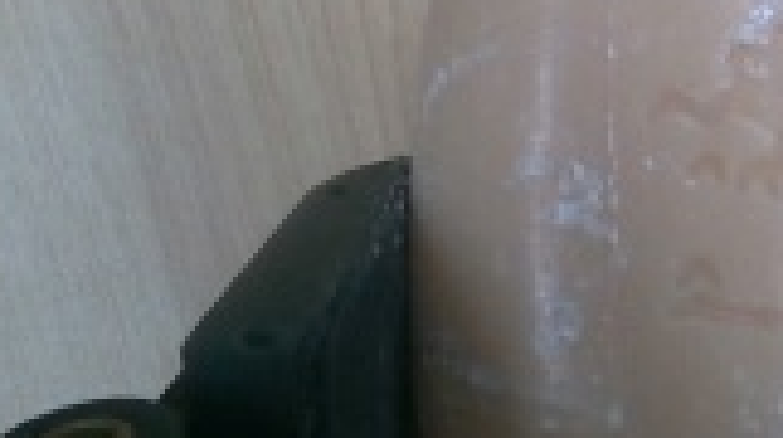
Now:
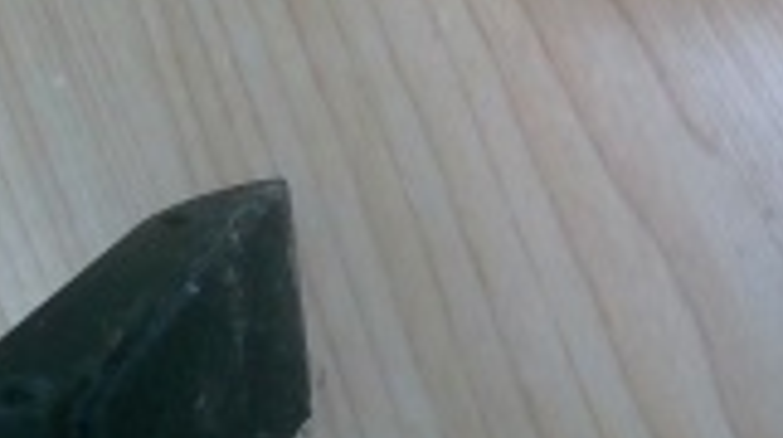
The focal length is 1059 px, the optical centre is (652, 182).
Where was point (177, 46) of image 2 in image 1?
out of view
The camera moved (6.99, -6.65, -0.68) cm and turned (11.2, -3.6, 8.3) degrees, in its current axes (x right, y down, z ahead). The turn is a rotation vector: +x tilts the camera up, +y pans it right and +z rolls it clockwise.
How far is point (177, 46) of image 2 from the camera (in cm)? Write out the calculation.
Same point in image 1: out of view, so can't triangulate
Estimated depth ≈ 18.7 cm
